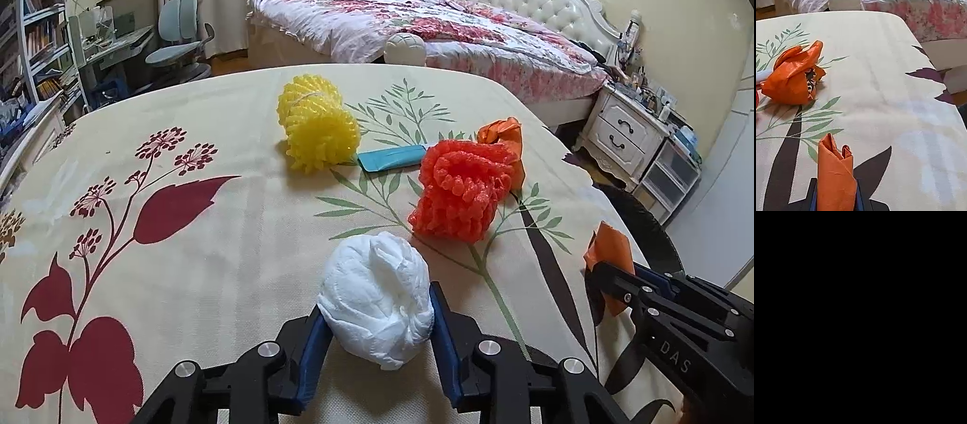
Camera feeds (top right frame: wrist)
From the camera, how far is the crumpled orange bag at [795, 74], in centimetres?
17.3 centimetres

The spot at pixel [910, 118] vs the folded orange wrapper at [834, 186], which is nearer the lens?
the folded orange wrapper at [834, 186]

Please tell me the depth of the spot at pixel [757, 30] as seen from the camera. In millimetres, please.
331 millimetres

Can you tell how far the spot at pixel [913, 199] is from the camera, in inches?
5.1 inches

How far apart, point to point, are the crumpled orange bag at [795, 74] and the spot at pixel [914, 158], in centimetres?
11.6 centimetres

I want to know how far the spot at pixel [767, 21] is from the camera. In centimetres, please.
36.4 centimetres

